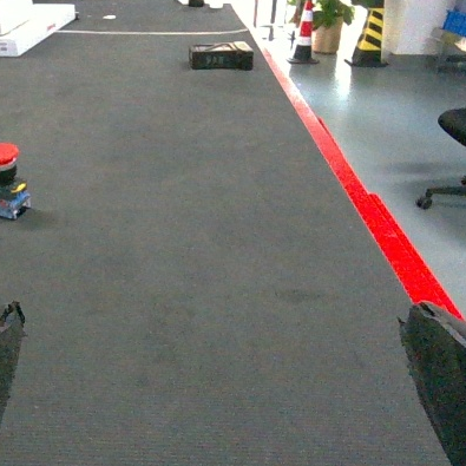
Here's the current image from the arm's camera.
The lateral offset of the red strip near (414, 275) from the gripper fingertips is 9in right.
The image puts the red strip near (414, 275) at a depth of 18in.
